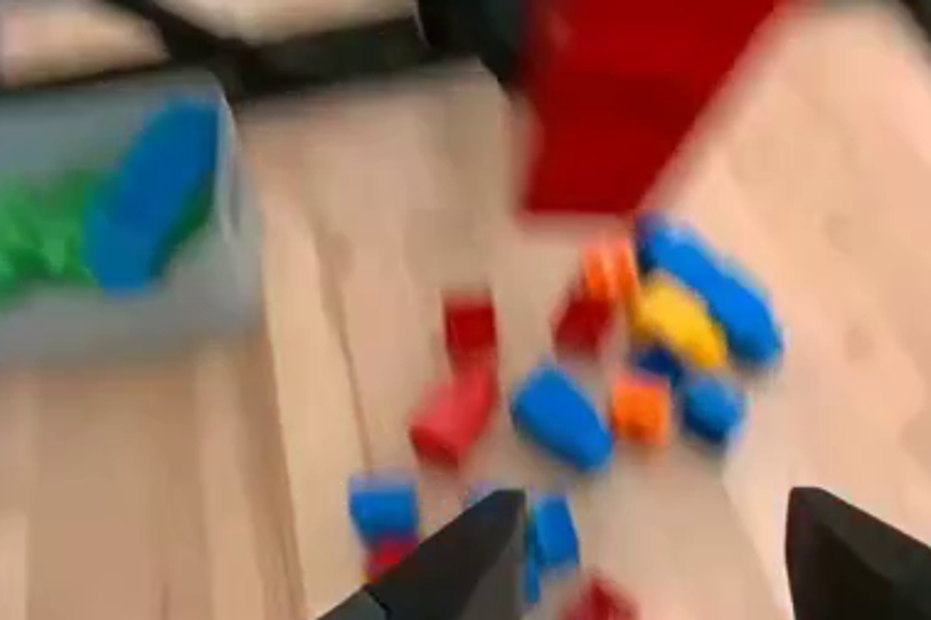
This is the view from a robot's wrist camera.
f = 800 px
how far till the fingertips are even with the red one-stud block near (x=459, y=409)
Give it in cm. approx. 30.6 cm
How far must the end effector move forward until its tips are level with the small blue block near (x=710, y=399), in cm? approx. 31.0 cm
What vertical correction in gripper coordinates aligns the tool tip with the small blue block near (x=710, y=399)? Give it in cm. down: 10.8 cm
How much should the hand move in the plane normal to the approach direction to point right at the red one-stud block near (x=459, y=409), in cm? left: 7.7 cm, down: 11.2 cm
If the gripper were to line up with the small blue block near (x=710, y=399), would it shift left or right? right
